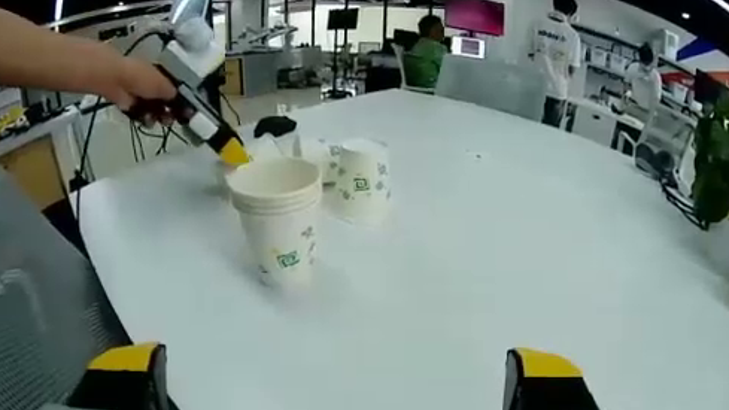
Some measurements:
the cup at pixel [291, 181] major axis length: 109mm
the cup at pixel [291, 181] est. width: 58mm
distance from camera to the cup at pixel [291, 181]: 263mm
